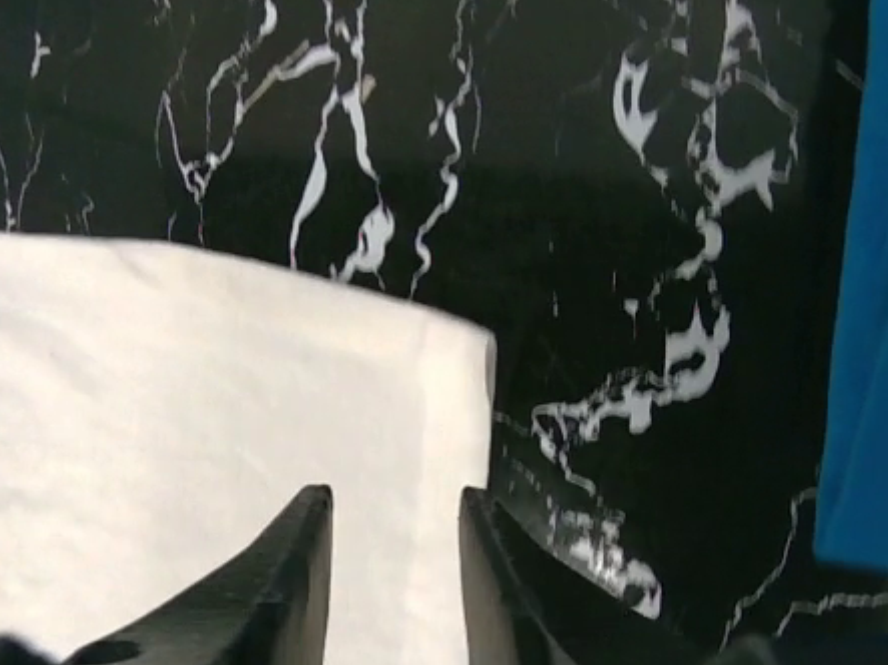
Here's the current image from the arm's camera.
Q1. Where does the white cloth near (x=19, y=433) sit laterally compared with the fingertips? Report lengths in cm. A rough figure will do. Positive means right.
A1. -15

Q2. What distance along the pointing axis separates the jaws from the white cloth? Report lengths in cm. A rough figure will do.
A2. 11

